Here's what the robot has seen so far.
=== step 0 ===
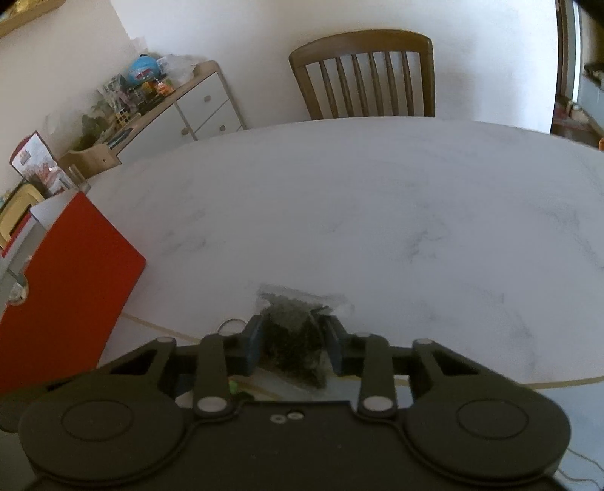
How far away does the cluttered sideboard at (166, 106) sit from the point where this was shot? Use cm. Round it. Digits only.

70

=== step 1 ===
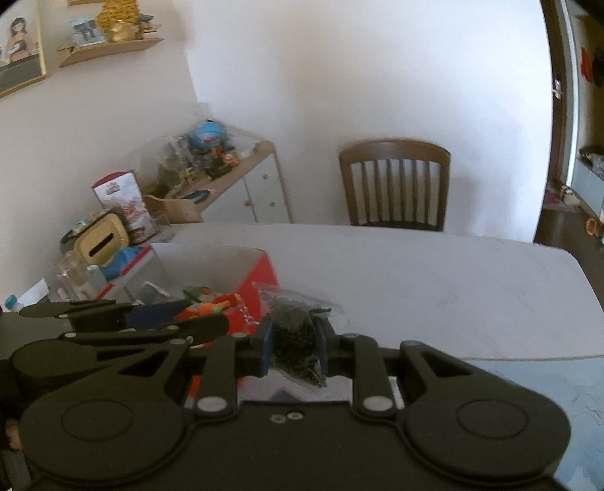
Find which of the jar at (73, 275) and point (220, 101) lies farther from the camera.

point (220, 101)

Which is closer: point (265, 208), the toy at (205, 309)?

toy at (205, 309)

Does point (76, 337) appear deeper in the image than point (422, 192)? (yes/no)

no

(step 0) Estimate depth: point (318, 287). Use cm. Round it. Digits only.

19

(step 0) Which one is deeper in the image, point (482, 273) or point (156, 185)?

point (156, 185)

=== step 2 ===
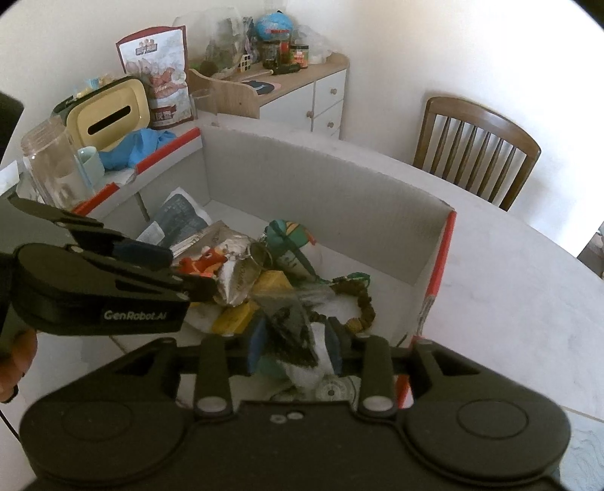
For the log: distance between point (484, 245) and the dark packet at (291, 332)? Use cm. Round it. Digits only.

32

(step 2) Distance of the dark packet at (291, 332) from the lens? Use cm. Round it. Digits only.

14

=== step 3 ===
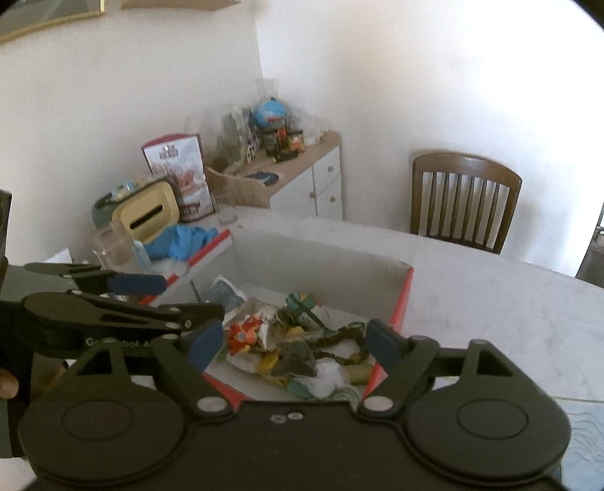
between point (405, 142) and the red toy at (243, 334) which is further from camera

point (405, 142)

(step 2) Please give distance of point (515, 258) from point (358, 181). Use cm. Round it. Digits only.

28

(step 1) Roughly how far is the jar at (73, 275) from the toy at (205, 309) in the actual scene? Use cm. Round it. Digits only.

42

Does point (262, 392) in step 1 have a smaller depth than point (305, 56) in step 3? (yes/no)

yes

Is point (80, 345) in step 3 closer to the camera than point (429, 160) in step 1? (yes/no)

yes

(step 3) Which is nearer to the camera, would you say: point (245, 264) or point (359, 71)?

point (245, 264)

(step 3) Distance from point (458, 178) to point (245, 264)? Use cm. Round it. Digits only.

91

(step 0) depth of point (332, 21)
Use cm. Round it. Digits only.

66

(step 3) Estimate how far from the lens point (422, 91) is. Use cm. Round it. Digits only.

86

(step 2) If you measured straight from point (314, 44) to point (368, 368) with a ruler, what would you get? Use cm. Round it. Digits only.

104

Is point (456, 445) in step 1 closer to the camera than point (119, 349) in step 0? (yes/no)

yes

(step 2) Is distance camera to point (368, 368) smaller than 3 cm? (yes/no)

no

